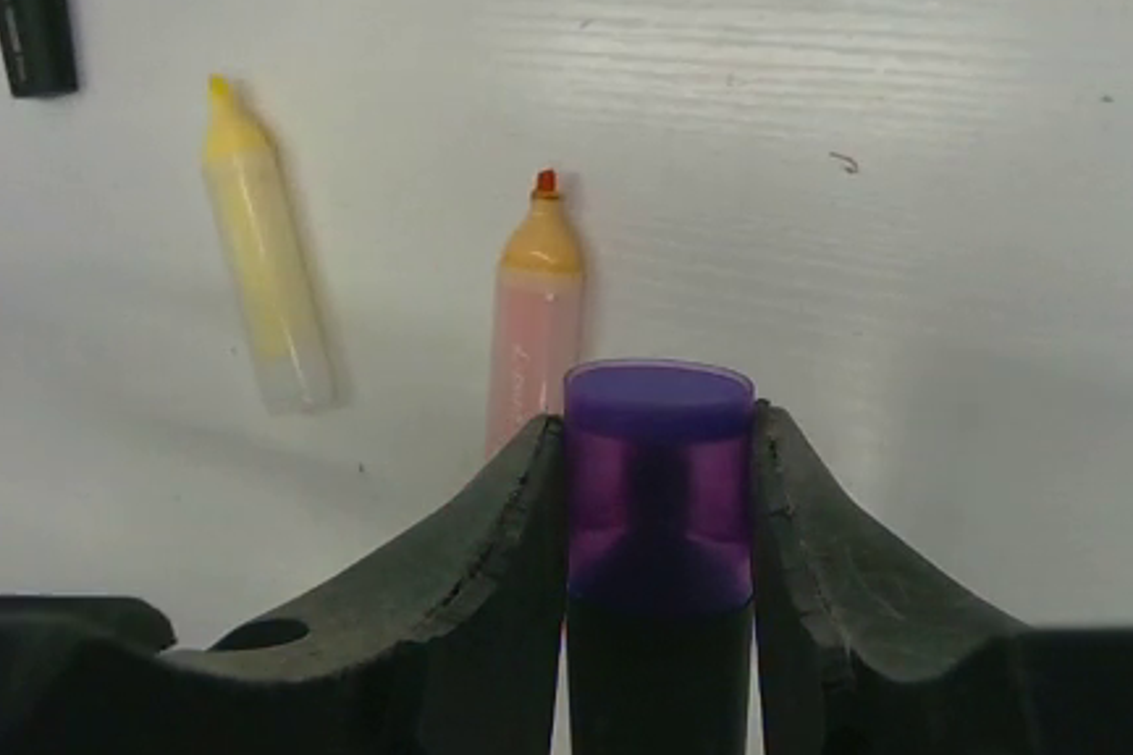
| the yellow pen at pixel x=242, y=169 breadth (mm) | 22 |
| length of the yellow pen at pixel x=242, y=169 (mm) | 103 |
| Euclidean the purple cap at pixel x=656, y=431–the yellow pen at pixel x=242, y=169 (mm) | 217 |
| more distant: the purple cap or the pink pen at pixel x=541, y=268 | pink pen |
